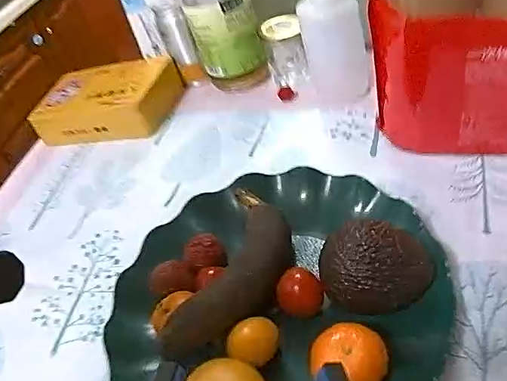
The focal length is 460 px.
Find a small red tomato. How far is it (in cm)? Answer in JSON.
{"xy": [299, 292], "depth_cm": 28.8}
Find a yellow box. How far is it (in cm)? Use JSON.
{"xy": [115, 101], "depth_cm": 48.2}
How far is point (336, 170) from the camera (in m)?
0.40
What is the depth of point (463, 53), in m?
0.27
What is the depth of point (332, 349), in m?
0.26
